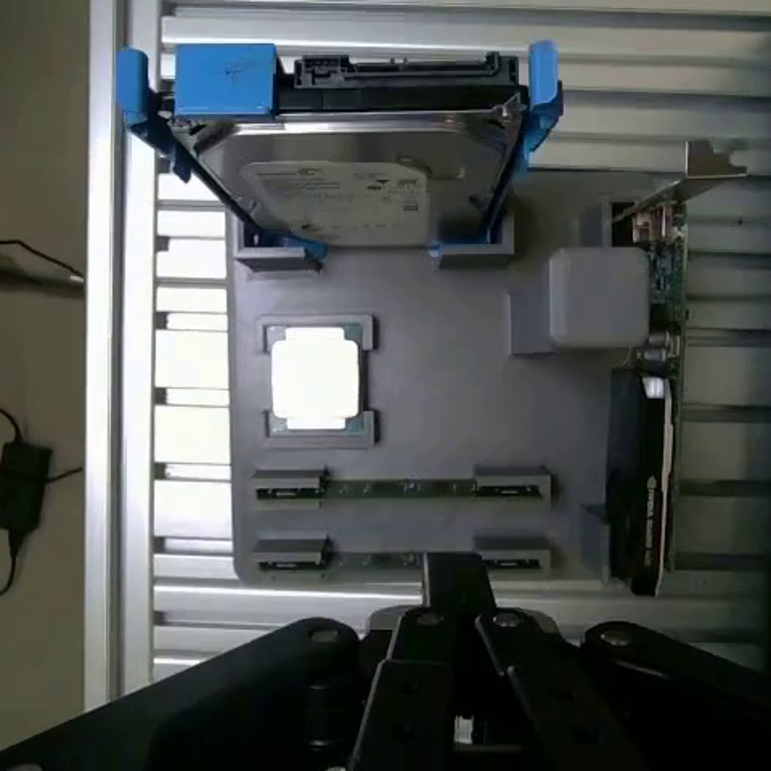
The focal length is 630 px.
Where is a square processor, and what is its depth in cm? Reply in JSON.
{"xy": [315, 381], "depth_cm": 30.8}
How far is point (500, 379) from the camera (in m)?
0.32
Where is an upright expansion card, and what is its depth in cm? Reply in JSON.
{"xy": [644, 468], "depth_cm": 24.8}
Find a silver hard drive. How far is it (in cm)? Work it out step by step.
Location: (357, 175)
Edge pixels: (228, 189), (508, 168)
Size in the image = √((508 − 228)² + (189 − 168)²) = 281 px
Real size ≈ 9.7 cm
Depth = focal length × real size ÷ size in the image = 630 × 9.7 ÷ 281 = 21.7 cm
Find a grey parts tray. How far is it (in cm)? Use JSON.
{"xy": [421, 402], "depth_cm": 32.0}
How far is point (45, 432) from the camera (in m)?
1.19
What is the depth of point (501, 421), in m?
0.32
